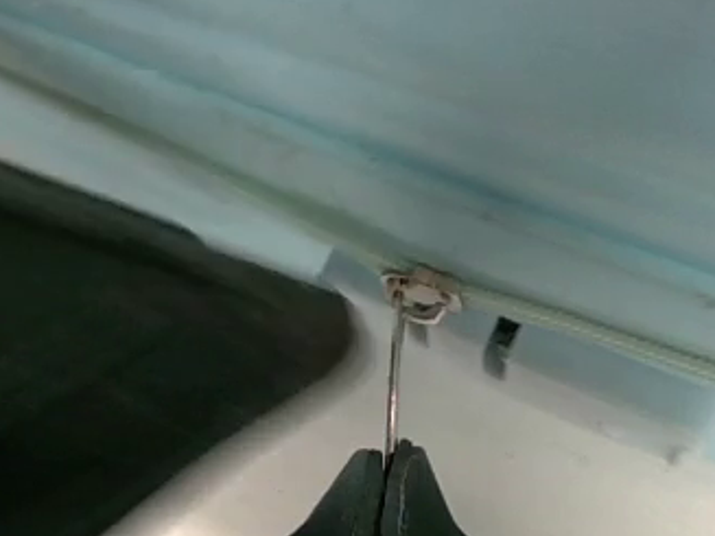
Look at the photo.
**Question:** Say how far the spot at pixel [593, 526] is from the spot at pixel [47, 532].
A) 84 millimetres B) 168 millimetres
**Answer:** B

**Question:** Depth of the spot at pixel [47, 532] from the viewer?
A) 67 millimetres B) 44 millimetres C) 157 millimetres D) 103 millimetres
**Answer:** D

**Question:** How far off is the spot at pixel [114, 410] from whoever took this picture?
A) 200 millimetres B) 374 millimetres C) 107 millimetres
**Answer:** C

**Question:** Find the depth of the spot at pixel [57, 348].
A) 104 millimetres B) 345 millimetres C) 189 millimetres D) 57 millimetres
**Answer:** A

**Question:** Am I right that the spot at pixel [57, 453] is closer to the camera than the spot at pixel [606, 436], or not?
A) Yes B) No
**Answer:** A

**Question:** Distance of the spot at pixel [486, 383] from camera < 100 millimetres?
A) Yes B) No
**Answer:** B

**Question:** In this picture, how far from the camera is the spot at pixel [593, 526]?
A) 411 millimetres B) 129 millimetres C) 230 millimetres D) 735 millimetres
**Answer:** C

